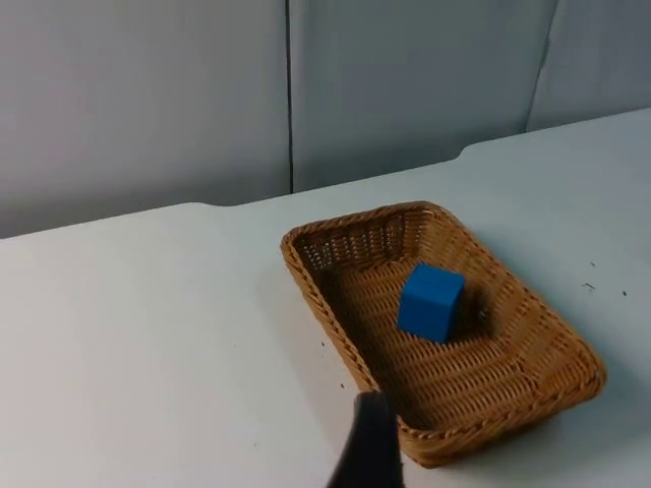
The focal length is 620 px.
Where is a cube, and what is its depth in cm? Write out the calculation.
Position in the image: (430, 302)
Edge pixels: (420, 337), (439, 268)
Apparent span = sqrt((439 - 420)**2 + (337 - 268)**2) = 72 px
Real span ~ 7.0 cm
Depth = focal length * real span / apparent span = 620 * 7.0 / 72 = 60.3 cm
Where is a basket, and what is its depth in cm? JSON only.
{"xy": [529, 381], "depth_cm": 57.0}
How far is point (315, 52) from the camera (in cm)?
78.8
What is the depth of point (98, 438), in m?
0.533
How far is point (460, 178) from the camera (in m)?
0.874
